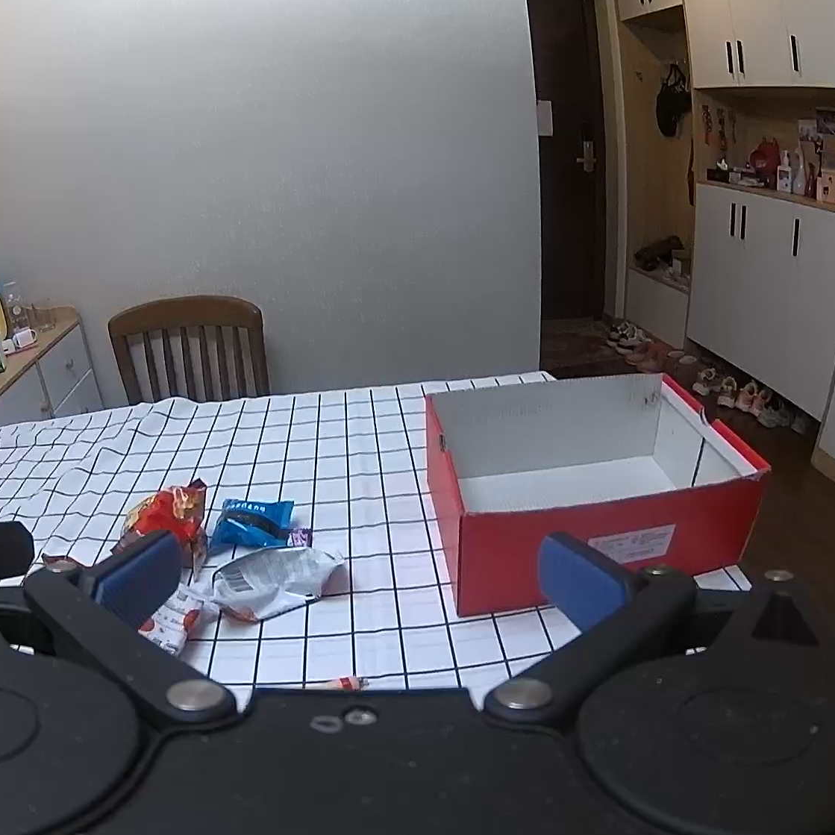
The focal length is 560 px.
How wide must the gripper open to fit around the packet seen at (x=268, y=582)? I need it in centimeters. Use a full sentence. A grasp on the packet seen at (x=268, y=582) requires a jaw opening of about 5.5 centimeters.
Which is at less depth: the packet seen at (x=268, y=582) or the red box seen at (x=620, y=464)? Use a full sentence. Between the packet seen at (x=268, y=582) and the red box seen at (x=620, y=464), the one more in the foreground is the packet.
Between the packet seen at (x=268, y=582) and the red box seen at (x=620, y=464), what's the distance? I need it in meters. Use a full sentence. Going straight from the packet seen at (x=268, y=582) to the red box seen at (x=620, y=464) covers 0.399 meters.
